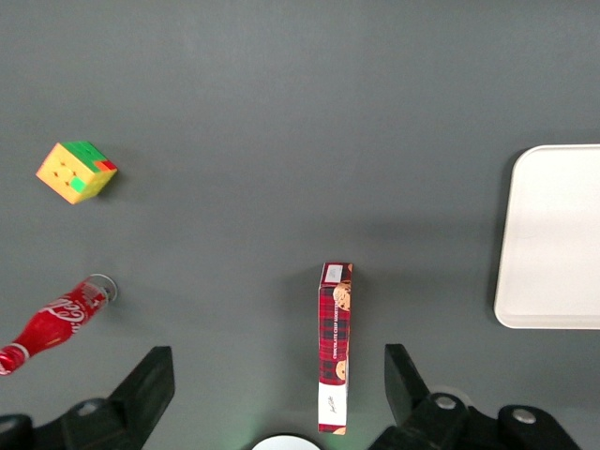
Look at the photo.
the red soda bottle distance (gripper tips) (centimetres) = 41.3
